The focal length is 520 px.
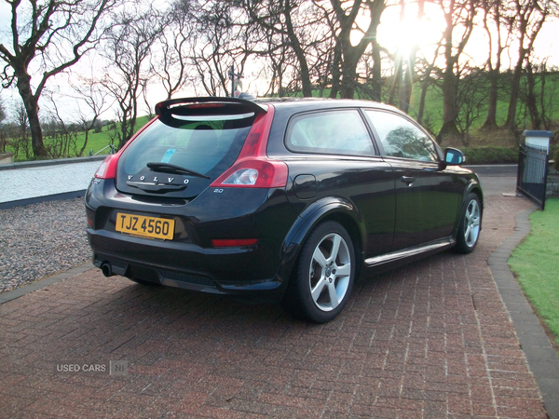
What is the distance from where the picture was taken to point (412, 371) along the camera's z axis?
2998mm

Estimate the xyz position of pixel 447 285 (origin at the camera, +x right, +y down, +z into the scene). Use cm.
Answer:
(153, 69, 473)

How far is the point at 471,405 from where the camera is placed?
263 centimetres

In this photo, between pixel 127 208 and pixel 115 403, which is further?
pixel 127 208

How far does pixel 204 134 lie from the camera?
3664mm

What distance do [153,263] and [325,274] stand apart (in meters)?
1.21

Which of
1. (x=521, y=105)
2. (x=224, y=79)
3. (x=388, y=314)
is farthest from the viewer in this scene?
(x=521, y=105)

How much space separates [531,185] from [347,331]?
869 cm

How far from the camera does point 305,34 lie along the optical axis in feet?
49.9

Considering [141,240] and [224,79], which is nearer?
[141,240]

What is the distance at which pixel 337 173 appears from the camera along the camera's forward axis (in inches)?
150

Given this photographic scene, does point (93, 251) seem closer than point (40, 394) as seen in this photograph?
No

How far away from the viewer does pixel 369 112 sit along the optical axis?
461 centimetres

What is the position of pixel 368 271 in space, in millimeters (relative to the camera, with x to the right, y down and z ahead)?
(716, 499, 4184)

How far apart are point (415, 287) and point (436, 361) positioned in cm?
159

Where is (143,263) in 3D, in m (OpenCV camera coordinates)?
(-0.92, 0.36, 3.49)

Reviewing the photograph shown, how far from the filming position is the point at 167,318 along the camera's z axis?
384 cm

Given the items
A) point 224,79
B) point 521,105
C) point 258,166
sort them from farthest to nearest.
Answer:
1. point 521,105
2. point 224,79
3. point 258,166

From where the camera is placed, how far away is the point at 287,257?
3.38 m

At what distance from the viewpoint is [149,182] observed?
3547 millimetres

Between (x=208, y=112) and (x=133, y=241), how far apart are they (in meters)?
1.08

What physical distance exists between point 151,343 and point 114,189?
1131 millimetres

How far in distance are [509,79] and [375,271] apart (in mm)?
24032
